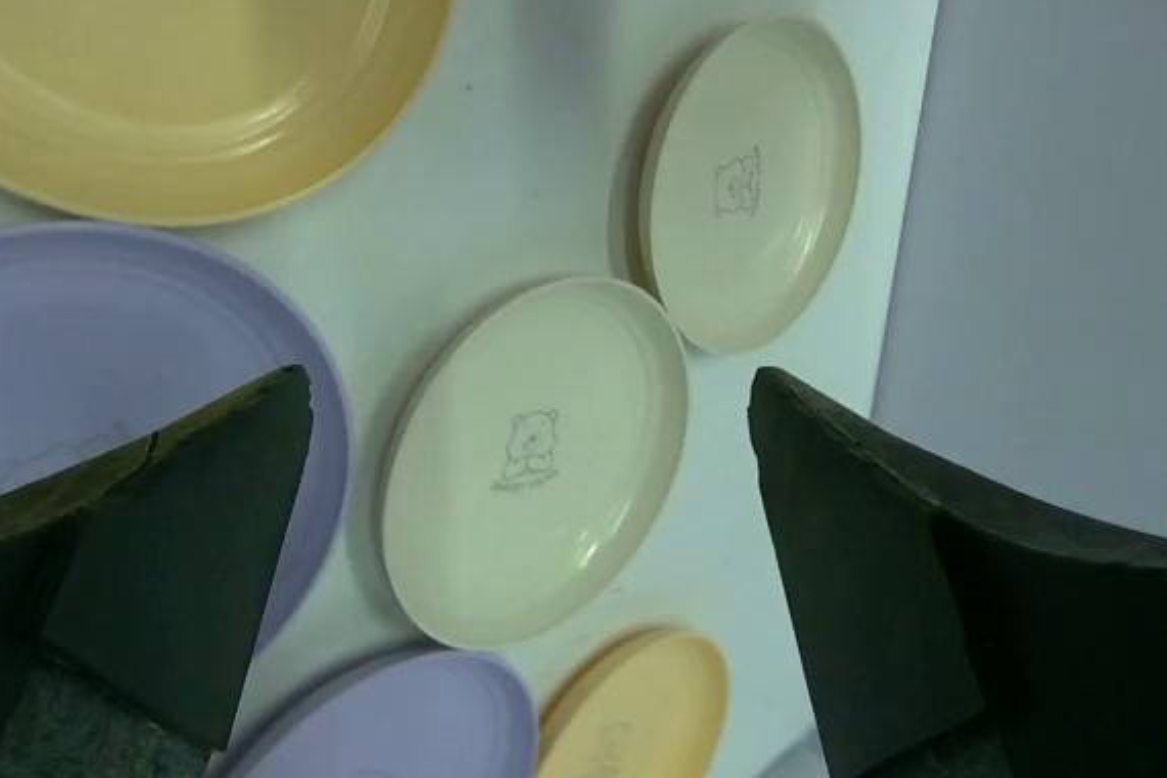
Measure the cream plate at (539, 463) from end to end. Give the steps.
Real size ≈ 19.8 cm
Edge pixels: (443, 641), (622, 282)
Apparent size = √((622 - 443)² + (641 - 282)²) = 401 px
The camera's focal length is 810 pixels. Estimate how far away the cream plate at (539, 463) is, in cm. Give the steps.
Depth = focal length × real size / apparent size = 810 × 19.8 / 401 = 40.0 cm
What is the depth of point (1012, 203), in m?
0.57
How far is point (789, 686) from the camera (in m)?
0.70
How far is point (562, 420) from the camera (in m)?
0.43
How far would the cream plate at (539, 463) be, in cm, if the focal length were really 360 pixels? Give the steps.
Depth = focal length × real size / apparent size = 360 × 19.8 / 401 = 17.8 cm
